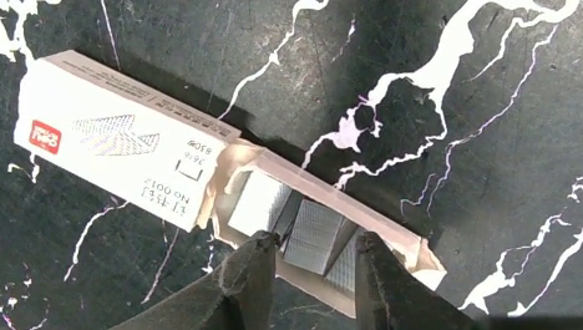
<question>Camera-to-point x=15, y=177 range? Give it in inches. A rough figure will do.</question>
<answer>7</answer>
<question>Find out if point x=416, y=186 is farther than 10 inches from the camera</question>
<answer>No</answer>
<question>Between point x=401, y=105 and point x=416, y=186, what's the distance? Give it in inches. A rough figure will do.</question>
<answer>1</answer>
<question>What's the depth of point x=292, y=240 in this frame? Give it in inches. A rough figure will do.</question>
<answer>6</answer>
